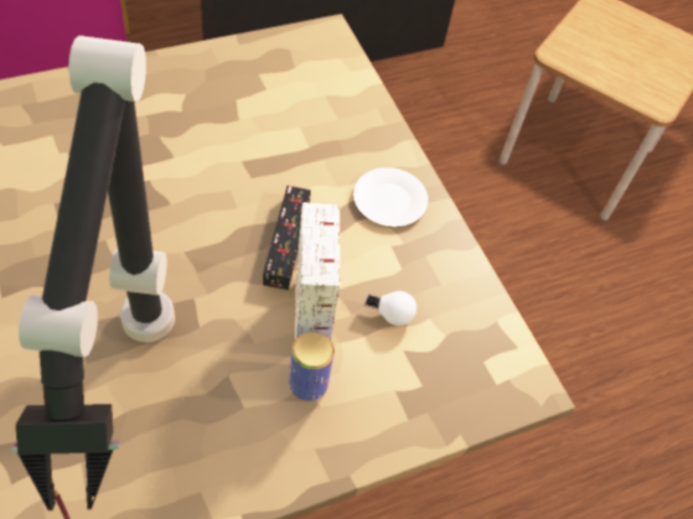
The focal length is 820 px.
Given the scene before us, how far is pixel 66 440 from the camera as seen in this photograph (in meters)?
0.993

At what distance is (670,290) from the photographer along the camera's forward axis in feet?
8.293

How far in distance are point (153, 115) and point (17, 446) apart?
85.2cm

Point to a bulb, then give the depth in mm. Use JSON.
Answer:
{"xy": [394, 307], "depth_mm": 1393}

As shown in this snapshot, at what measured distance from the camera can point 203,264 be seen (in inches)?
57.83

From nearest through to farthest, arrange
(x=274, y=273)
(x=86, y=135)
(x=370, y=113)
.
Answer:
(x=86, y=135) < (x=274, y=273) < (x=370, y=113)

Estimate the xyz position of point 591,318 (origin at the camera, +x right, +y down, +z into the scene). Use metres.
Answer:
(0.733, 0.178, 2.439)

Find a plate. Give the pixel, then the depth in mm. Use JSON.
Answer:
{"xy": [391, 197], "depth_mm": 1595}

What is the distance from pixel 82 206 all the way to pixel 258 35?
0.987 m

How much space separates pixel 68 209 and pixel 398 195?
779 millimetres

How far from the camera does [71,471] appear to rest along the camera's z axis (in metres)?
1.232

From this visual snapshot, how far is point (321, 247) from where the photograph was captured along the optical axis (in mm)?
1234

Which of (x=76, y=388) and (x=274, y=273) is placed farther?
(x=274, y=273)

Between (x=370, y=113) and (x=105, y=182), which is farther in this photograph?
(x=370, y=113)

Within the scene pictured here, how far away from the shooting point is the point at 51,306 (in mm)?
955

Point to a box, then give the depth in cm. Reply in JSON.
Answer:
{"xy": [317, 269], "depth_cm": 121.0}

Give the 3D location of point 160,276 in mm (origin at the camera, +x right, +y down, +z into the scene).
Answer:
(-288, 27, 1261)

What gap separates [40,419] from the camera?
99.3 cm

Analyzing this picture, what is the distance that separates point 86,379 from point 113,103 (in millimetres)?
545

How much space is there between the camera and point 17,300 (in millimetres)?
1390
